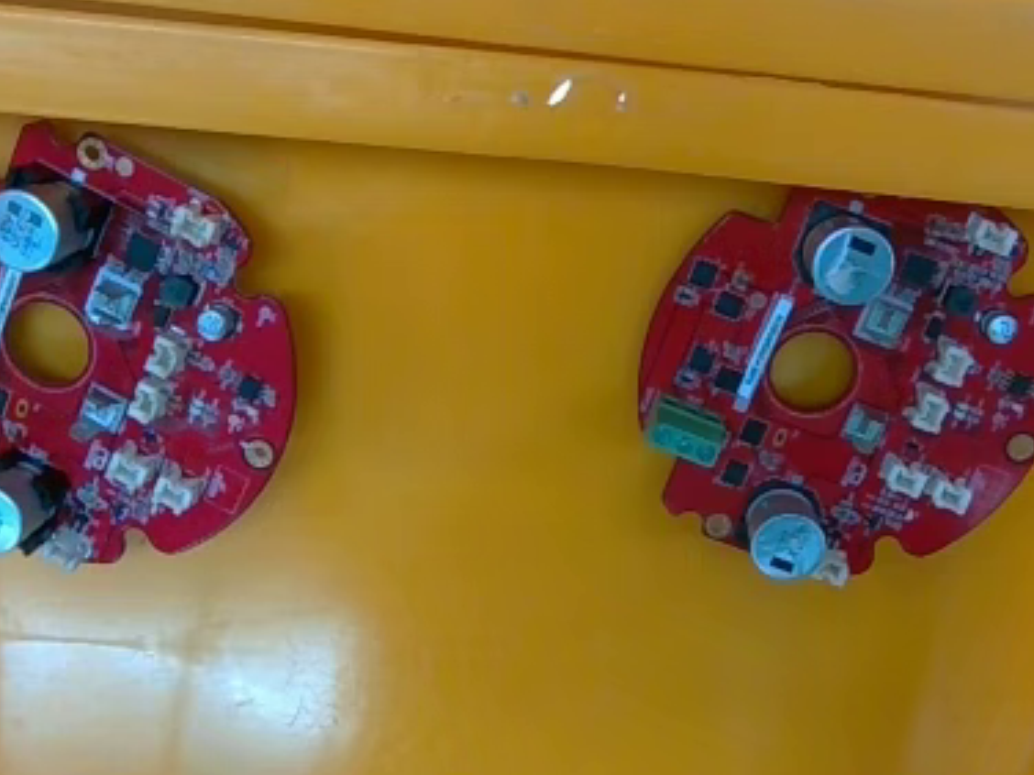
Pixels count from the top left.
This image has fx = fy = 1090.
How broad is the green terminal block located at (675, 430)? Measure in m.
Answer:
0.016 m
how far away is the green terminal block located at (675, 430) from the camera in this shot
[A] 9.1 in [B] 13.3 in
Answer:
[A] 9.1 in
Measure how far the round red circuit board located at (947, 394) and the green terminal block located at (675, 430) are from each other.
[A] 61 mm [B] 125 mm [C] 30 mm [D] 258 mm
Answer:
[A] 61 mm
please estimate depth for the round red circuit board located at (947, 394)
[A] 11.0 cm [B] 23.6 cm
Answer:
[B] 23.6 cm
